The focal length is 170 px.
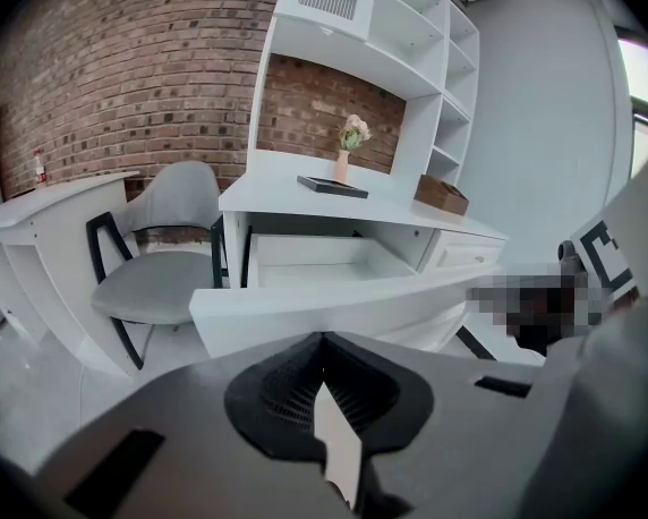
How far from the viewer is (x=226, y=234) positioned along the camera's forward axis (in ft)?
0.669

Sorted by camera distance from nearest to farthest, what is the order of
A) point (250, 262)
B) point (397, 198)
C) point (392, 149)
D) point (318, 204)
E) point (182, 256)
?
point (318, 204), point (250, 262), point (397, 198), point (182, 256), point (392, 149)

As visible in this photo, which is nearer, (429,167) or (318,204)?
(318,204)

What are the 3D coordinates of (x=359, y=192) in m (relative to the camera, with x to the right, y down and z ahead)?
(0.071, -0.132, 0.318)

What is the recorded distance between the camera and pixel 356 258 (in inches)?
19.57

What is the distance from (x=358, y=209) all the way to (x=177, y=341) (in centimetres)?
105.1

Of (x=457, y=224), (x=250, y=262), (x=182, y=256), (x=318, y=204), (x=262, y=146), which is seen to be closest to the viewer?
(x=318, y=204)

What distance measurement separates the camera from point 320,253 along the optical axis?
0.441m

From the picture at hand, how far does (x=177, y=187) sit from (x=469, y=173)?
1.616m

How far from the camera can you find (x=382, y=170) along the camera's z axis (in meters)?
0.908

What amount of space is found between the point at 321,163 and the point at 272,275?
1.919ft

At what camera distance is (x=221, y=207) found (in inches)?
6.59

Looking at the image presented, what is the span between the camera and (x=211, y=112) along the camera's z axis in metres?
0.496

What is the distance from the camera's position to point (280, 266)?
0.416m

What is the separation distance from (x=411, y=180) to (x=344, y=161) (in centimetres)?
33.2

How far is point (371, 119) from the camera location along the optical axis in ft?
2.377

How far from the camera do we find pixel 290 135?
0.664m

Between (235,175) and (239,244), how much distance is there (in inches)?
24.61

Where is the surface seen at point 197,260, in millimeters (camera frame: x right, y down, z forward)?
(-482, 8, 564)

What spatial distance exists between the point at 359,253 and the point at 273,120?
68.9cm

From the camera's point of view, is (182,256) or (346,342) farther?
(182,256)

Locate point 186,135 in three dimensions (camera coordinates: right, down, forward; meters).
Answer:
(-0.596, -0.532, 0.506)

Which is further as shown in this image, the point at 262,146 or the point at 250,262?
the point at 262,146
